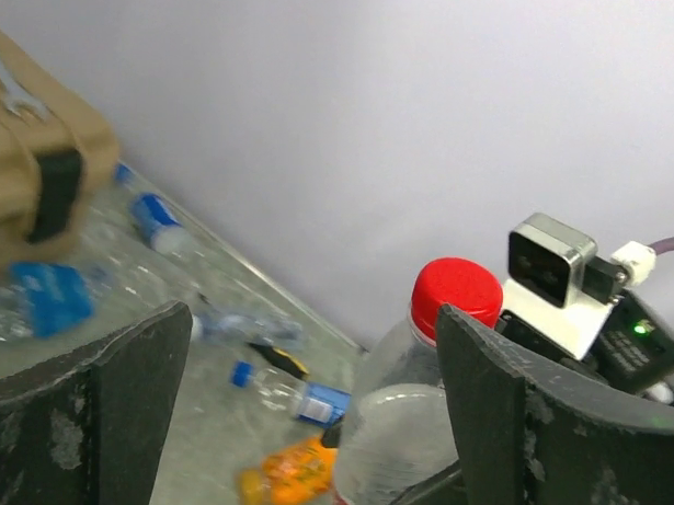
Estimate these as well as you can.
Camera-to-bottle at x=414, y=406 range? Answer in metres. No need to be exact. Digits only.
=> 0.24
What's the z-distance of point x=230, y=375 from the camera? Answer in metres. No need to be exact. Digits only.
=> 0.62
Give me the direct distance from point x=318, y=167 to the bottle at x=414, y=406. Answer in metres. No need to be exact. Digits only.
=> 0.54
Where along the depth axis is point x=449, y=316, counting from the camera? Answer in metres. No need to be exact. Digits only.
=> 0.13
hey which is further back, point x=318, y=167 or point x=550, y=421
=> point x=318, y=167
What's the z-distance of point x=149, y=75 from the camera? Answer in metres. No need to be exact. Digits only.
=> 0.77
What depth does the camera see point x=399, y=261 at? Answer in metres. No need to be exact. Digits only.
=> 0.74
